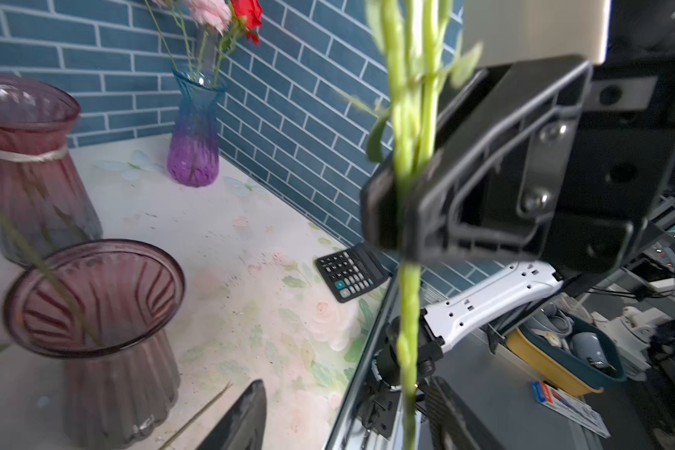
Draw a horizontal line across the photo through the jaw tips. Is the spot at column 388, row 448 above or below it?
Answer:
below
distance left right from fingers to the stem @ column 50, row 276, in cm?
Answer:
left by 21.1
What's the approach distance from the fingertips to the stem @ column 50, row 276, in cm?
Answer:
9.7
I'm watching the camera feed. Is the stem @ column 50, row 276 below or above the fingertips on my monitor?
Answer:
above
